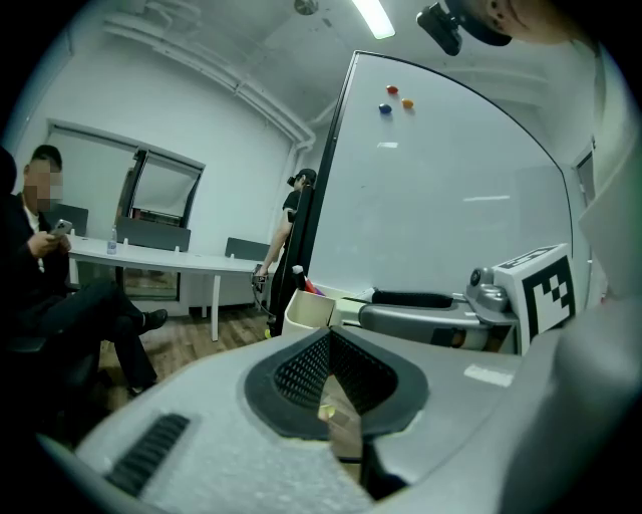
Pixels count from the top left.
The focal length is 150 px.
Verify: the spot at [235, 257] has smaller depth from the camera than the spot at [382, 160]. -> No
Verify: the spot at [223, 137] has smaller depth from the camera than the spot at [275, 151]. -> Yes
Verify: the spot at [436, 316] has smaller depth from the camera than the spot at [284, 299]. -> Yes
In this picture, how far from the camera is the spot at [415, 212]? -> 24.0 centimeters
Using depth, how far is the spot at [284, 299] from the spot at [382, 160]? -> 31.1 centimeters
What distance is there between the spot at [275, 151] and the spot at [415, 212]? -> 250.3 centimeters
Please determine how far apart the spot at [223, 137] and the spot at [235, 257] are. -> 155.5 centimeters
